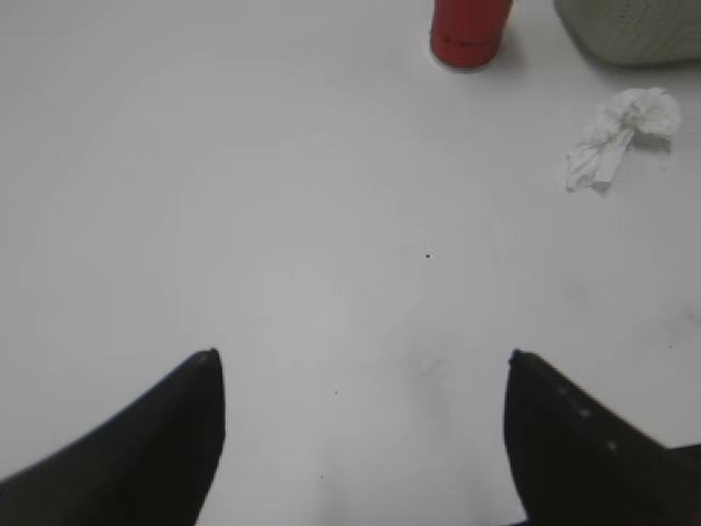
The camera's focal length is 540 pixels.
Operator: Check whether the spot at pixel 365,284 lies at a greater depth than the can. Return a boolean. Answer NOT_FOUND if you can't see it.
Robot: False
